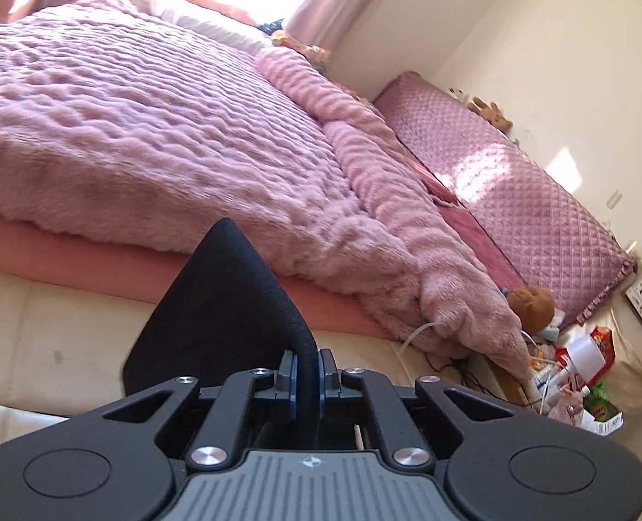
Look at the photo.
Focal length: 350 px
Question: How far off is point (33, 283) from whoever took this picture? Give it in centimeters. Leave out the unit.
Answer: 29.9

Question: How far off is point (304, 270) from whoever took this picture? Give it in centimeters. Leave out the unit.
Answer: 54.3

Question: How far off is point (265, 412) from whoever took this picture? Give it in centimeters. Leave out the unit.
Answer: 9.3

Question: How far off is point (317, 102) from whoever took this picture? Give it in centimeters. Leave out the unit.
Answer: 137.6

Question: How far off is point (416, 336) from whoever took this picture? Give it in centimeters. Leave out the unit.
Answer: 61.1

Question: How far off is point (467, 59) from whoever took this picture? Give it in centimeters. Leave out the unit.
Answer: 202.7

